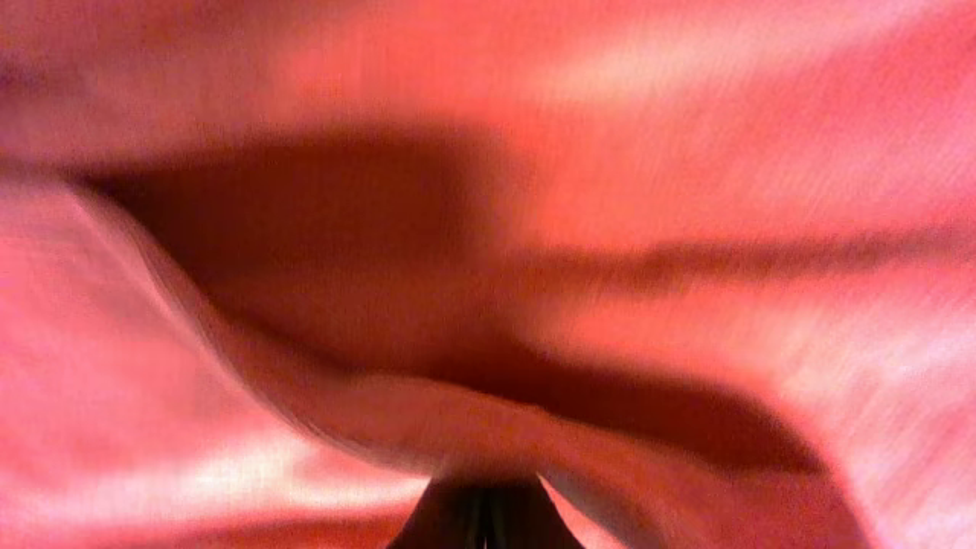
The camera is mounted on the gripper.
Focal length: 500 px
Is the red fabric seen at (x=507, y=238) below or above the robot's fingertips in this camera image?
The red fabric seen at (x=507, y=238) appears above the robot's fingertips in the camera image.
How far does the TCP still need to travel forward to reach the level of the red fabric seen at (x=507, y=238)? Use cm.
2.2 cm more.
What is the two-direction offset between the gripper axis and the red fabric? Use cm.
Adjust 0.5 cm to the right and 3.6 cm up.
